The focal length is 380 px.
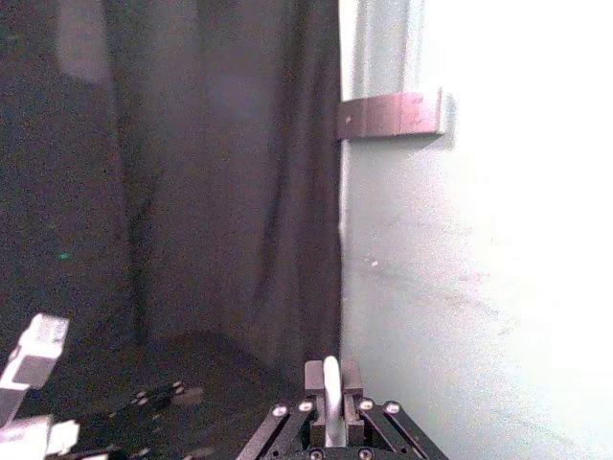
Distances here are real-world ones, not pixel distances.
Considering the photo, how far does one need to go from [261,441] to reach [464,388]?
785 millimetres

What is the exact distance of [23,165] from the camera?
2.162ft

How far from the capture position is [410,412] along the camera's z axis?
87.1 cm

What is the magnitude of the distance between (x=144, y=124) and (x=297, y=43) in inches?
15.34

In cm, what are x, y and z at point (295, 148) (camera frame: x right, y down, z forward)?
(-2.5, -19.9, 91.1)

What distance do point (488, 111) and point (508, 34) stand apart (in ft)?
0.43

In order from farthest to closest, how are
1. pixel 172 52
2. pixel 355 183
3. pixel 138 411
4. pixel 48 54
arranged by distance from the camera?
pixel 355 183, pixel 172 52, pixel 48 54, pixel 138 411

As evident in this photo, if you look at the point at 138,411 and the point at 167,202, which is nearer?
the point at 138,411

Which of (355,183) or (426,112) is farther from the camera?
(355,183)

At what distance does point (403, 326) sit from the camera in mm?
865

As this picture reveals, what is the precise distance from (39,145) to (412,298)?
0.80 m

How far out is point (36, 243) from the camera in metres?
0.69

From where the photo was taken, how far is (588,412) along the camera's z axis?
61.7cm

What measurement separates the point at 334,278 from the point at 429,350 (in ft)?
0.90

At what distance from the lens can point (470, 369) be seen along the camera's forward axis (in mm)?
757

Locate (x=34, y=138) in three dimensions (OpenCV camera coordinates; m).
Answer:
(-0.479, -0.163, 0.661)

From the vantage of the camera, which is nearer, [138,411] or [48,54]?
[138,411]

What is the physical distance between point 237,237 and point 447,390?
57.9cm

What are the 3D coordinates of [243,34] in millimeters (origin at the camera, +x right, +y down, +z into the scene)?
(-135, -426, 813)

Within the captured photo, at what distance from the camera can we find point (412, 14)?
779 mm

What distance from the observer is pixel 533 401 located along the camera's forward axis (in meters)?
0.68

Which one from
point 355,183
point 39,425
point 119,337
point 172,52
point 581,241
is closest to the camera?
point 39,425

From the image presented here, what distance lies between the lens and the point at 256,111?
86.0cm
